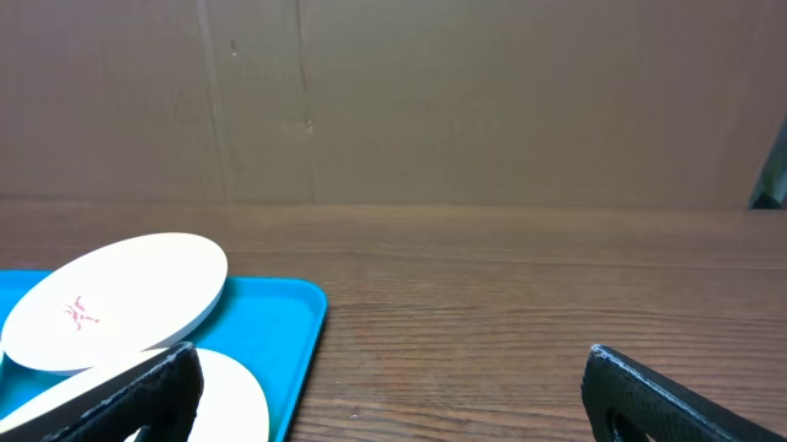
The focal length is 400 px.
Does the white round plate located at <129, 296> appear on the right-hand side relative to the gripper?
nope
How far should I advance the hand so its fingertips are level with the white round plate located at <129, 296> in centimeters? Number only.
25.9
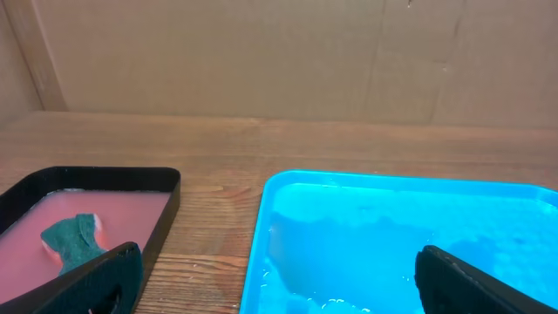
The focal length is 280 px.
Does the green sponge appear on the right-hand side relative to the gripper?
nope
How far should I advance the hand so its fingertips are level with the green sponge in centimeters? Number only.
13.9
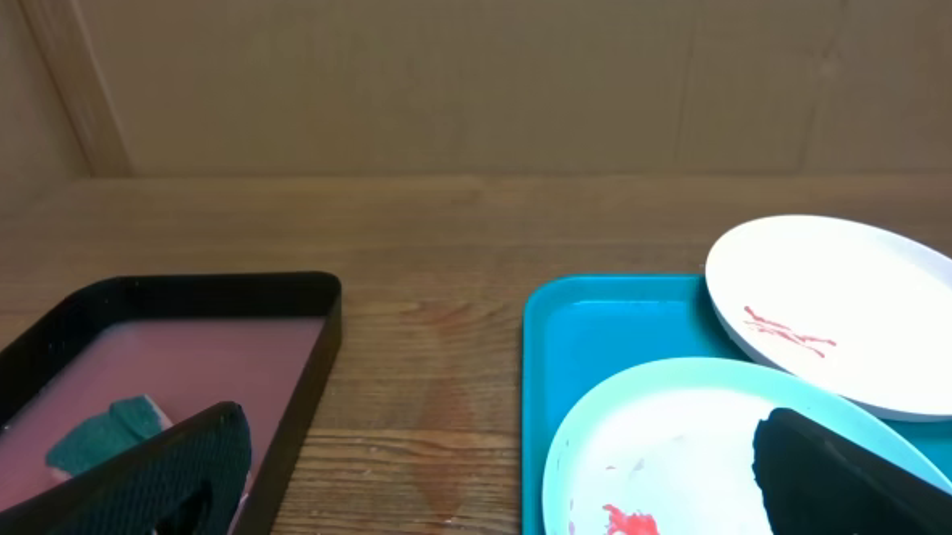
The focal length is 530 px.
Does the white plate located at <848, 306> appear on the right-hand side relative to the gripper?
yep
How far should I advance the hand so its fingertips are level with the white plate located at <848, 306> in centimeters? Number only.
24.0
